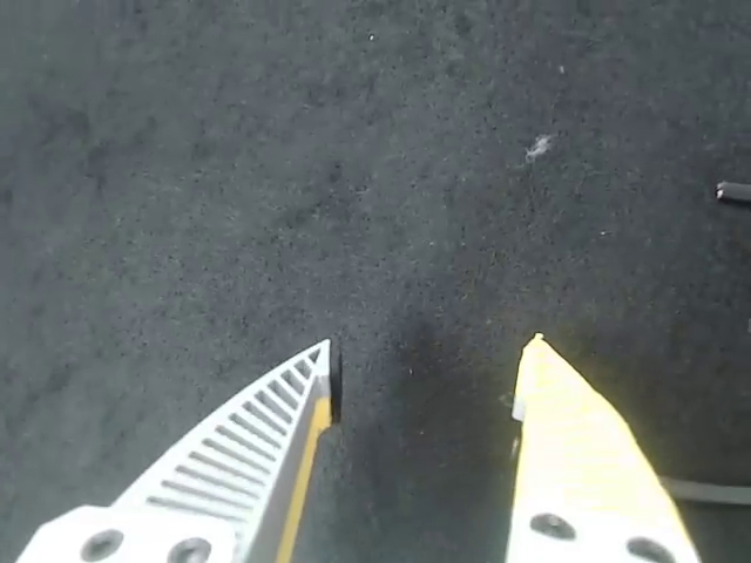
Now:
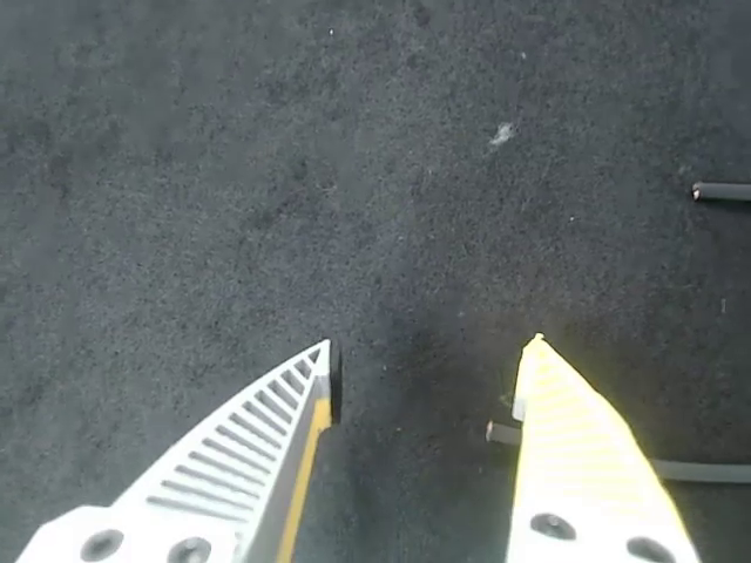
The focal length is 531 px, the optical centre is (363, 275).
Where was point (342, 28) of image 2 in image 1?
[382, 34]
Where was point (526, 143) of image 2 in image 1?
[560, 156]
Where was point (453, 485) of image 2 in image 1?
[473, 490]
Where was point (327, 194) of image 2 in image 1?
[361, 196]
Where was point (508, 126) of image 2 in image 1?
[546, 138]
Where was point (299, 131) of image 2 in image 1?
[335, 134]
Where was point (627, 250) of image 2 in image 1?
[656, 266]
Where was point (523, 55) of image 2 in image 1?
[562, 69]
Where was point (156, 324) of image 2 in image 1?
[185, 317]
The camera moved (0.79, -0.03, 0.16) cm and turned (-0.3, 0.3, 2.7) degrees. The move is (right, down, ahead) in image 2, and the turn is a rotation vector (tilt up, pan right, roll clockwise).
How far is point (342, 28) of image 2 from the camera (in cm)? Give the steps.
Match in image 1: (382, 34)
Lens distortion: small
Without the rotation = (382, 34) rotated by (0.3, -0.3, -2.7) degrees = (368, 30)
Parallax in x = 368 - 342 = 26 px
Pixels from centre = 368 - 363 = 5 px
Depth = (focal length * move right - pixels from centre * move ahead) / parallax = (531 * 0.79 - 5 * 0.16) / 26 = (419.49 - 0.8) / 26 = 418.69 / 26 = 16.1 cm
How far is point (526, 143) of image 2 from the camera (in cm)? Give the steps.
Match in image 1: (560, 156)
Lens distortion: small
Without the rotation = (560, 156) rotated by (0.3, -0.3, -2.7) degrees = (551, 144)
Parallax in x = 551 - 526 = 25 px
Pixels from centre = 551 - 363 = 188 px
Depth = (focal length * move right - pixels from centre * move ahead) / parallax = (531 * 0.79 - 188 * 0.16) / 25 = (419.49 - 30.08) / 25 = 389.41 / 25 = 15.6 cm
